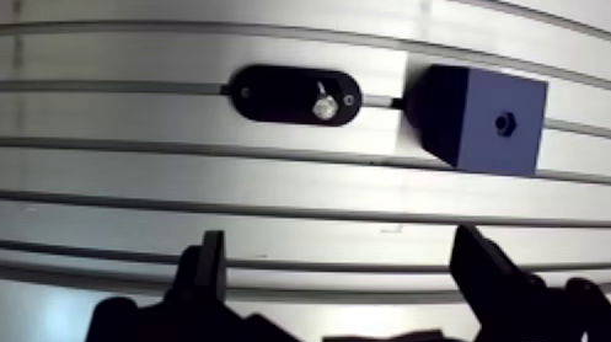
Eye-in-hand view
The distance between the lens and point (397, 15) is 37.3 cm.
Point (299, 178) has a depth from the camera of 39.7 cm.
As far as I can tell, point (165, 133) is 37.3 cm from the camera.
Relative to the camera, point (599, 16) sits at a depth of 39.5 cm.
In the real scene, point (330, 249) and point (11, 278) are separated by 30.1 cm, point to point.
The camera is separated from point (354, 340) by 43.3 cm.
A string stretched from point (299, 178) to point (354, 340) would measure 16.8 cm.
The depth at point (330, 249) is 41.5 cm.
